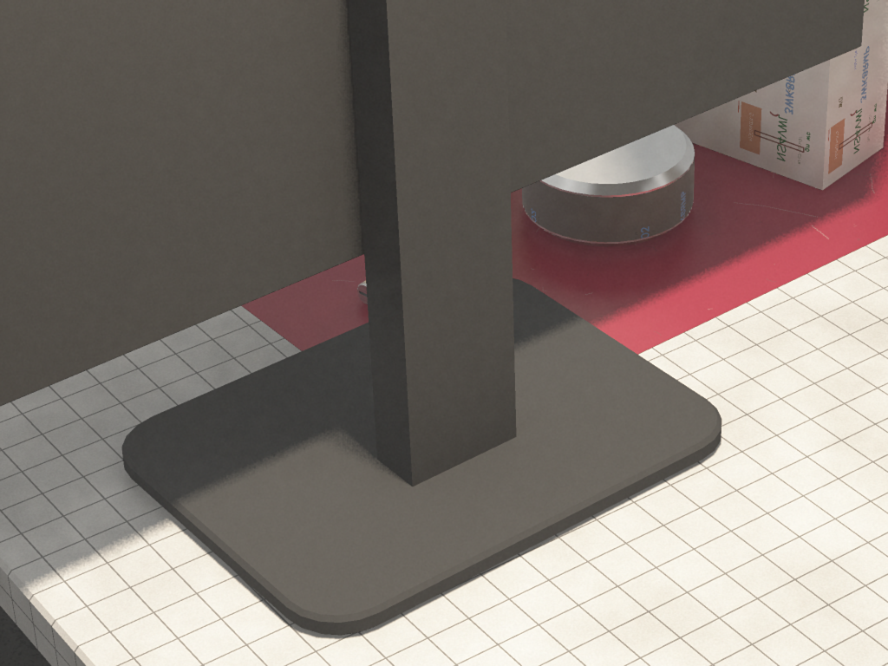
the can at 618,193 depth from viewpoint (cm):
115.7
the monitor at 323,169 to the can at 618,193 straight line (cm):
25.7
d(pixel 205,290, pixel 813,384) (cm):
29.8
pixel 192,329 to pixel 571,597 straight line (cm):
26.2
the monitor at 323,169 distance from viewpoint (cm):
93.6
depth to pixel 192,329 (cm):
113.0
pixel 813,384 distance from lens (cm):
107.4
